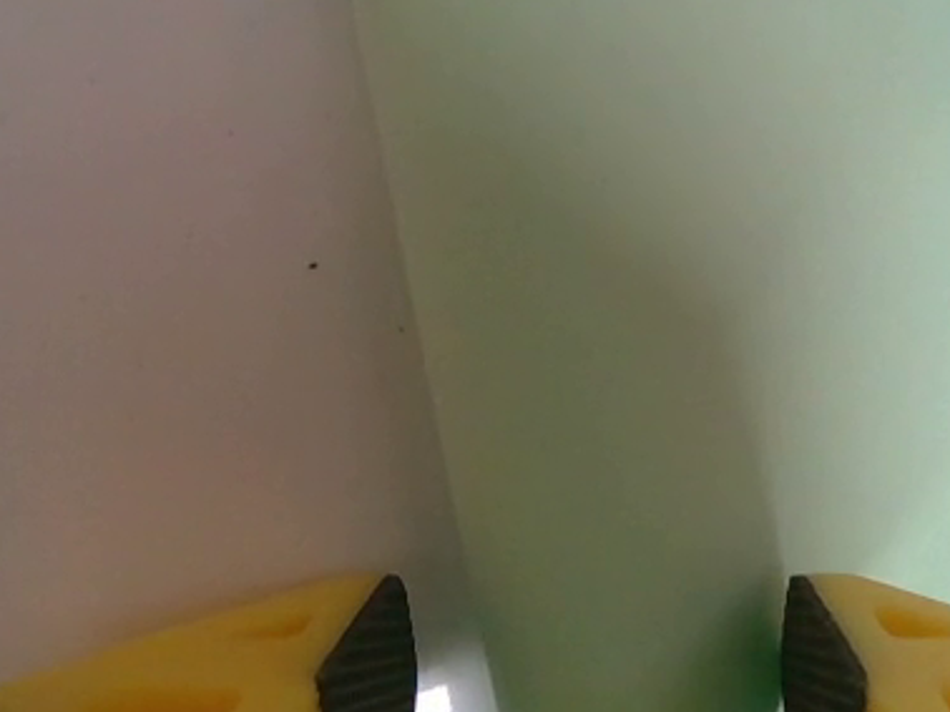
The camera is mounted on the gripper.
| forward distance from the fingertips along the gripper's pointing direction to the green sheet at column 740, row 3 | 2.9 cm |
| finger alignment to the green sheet at column 740, row 3 | right 1.4 cm / up 5.1 cm |
